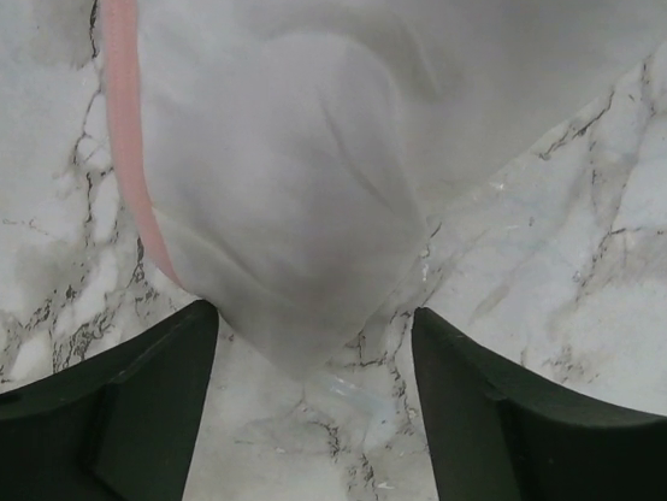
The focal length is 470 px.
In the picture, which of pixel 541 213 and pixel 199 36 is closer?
pixel 199 36

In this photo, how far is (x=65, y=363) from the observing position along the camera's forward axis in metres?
0.174

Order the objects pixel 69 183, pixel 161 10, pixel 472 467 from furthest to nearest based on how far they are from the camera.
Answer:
pixel 69 183 → pixel 161 10 → pixel 472 467

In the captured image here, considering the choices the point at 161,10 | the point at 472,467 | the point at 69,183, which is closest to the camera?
the point at 472,467

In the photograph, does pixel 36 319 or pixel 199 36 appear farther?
pixel 36 319

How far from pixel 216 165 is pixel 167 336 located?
0.060 metres

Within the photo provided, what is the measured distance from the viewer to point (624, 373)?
0.180m

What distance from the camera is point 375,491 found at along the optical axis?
19.3cm

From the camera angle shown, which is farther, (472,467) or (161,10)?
(161,10)

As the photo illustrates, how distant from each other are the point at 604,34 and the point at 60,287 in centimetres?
19.9

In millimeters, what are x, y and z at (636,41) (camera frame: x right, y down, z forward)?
(95, -65, 148)

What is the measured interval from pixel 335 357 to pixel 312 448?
0.137ft

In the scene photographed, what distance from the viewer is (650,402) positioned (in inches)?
7.24

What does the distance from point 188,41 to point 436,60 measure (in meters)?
0.073

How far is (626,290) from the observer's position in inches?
6.73

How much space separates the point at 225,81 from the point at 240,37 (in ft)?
0.042

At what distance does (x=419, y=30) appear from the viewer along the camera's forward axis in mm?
135

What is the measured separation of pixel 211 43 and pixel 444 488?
0.134 m

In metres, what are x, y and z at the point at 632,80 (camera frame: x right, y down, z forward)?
(0.096, -0.055, 0.152)

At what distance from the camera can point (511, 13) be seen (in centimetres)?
13.9

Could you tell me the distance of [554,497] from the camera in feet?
0.189

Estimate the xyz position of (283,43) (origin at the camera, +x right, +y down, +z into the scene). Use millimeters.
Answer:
(-15, -60, 137)

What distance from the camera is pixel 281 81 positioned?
140mm
